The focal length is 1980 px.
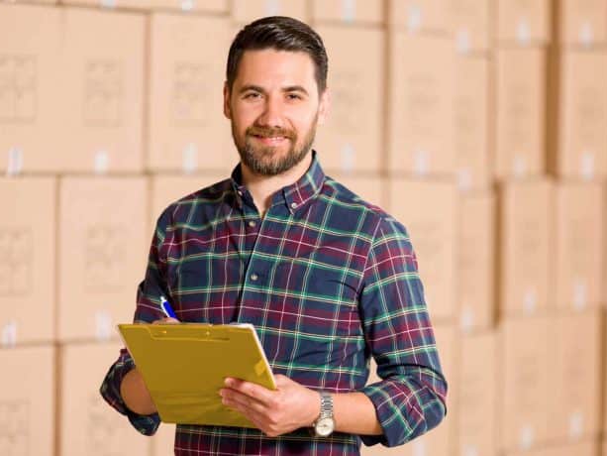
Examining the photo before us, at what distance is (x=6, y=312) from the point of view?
4610mm

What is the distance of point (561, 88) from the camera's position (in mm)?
6475

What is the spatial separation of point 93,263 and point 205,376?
2.13m

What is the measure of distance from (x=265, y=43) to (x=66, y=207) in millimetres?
1962

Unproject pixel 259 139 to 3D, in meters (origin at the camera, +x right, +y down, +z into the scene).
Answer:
(-0.06, -0.13, 2.85)

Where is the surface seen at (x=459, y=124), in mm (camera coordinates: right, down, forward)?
(496, -328, 6265)

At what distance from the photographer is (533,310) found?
649cm

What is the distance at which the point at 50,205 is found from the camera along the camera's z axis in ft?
15.4

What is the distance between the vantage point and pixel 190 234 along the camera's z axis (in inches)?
117

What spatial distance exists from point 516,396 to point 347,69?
150 centimetres

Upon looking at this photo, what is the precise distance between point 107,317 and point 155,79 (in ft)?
1.96

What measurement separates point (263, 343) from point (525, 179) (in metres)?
3.80

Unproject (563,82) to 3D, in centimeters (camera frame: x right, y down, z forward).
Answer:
(85, -48, 647)

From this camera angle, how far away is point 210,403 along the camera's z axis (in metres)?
2.75

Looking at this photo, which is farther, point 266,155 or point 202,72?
point 202,72

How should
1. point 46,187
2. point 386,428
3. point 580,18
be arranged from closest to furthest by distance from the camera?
point 386,428, point 46,187, point 580,18

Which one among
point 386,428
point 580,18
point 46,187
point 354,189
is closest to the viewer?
point 386,428

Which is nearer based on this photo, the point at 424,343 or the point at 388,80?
the point at 424,343

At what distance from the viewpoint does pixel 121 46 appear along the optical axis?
4.80 metres

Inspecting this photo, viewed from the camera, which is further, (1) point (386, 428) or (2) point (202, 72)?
(2) point (202, 72)

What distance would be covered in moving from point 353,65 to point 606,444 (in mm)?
1969

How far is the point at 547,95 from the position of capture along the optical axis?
6.61 metres

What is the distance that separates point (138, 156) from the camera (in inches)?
192
